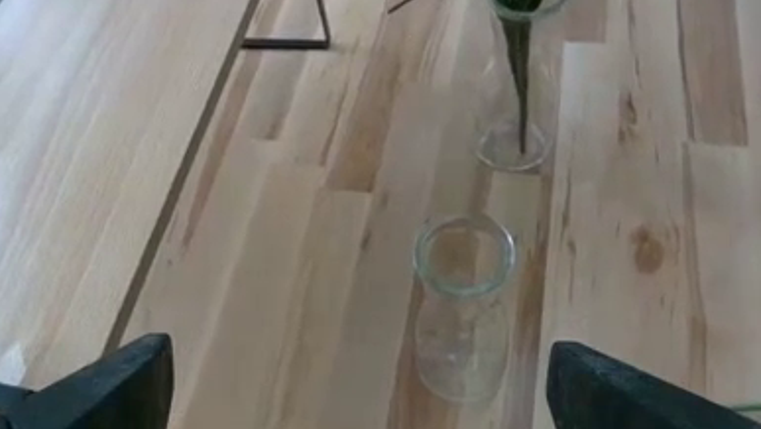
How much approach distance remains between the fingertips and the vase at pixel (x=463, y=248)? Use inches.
8.0 in along the approach axis.
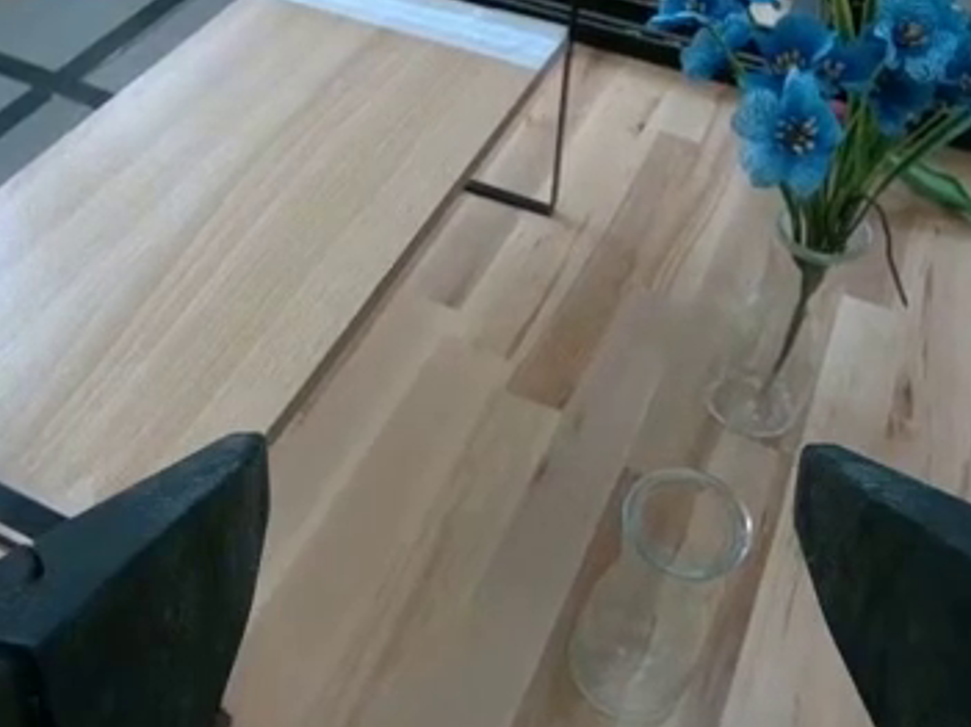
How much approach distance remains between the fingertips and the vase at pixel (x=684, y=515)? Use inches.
8.5 in along the approach axis.
